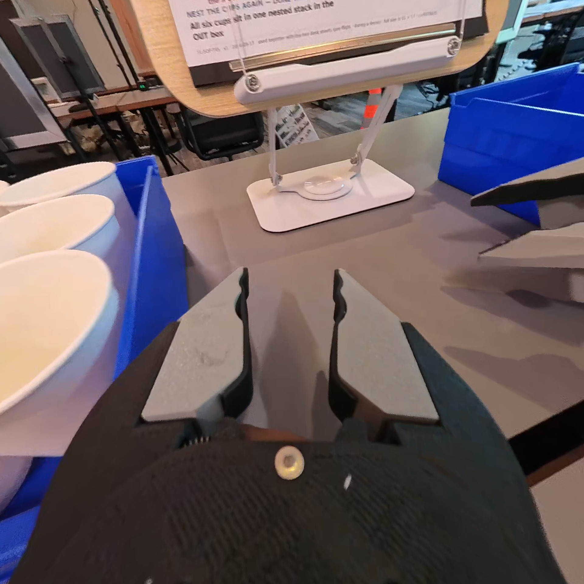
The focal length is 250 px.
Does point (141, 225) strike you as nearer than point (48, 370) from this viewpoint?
No

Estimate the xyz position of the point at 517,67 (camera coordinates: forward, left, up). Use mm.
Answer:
(3221, -2965, 2945)

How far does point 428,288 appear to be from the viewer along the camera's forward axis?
23.0 centimetres

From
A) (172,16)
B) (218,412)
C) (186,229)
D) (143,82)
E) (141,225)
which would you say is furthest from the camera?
(143,82)

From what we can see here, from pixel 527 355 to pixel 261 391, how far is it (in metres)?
0.195

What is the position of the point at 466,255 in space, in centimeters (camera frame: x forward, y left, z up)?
(25.4, -18.1, 3.8)

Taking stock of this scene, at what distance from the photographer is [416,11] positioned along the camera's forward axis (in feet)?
0.733

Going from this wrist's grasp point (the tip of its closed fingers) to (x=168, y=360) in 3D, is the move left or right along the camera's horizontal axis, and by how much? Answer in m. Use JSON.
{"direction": "left", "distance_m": 0.038}

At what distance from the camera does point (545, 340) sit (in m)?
0.184

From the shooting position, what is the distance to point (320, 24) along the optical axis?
213mm

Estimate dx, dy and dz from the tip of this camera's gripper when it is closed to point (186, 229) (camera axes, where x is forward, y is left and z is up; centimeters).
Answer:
(19.9, 15.0, 7.5)

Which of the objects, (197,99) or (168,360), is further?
(197,99)

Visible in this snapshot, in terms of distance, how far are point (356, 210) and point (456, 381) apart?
0.964 feet

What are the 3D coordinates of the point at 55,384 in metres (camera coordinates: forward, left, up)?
(0.082, 0.079, -0.031)

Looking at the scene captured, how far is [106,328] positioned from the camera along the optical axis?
9.8cm

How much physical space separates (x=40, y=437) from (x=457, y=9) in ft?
1.405

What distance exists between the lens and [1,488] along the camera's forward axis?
0.144m

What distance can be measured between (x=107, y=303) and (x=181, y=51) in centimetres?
23.1

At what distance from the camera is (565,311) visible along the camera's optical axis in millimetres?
198

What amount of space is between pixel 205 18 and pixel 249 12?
0.037 metres

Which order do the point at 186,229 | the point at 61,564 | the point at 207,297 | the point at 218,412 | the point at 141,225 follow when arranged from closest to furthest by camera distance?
the point at 61,564, the point at 218,412, the point at 207,297, the point at 141,225, the point at 186,229

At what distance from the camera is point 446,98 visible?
2.711 m

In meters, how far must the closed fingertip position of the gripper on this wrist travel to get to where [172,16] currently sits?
0.231

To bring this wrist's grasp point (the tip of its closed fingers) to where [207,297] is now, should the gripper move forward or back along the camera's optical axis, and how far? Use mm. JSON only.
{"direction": "back", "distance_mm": 48}

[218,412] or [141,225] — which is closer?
[218,412]

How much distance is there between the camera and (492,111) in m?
0.262
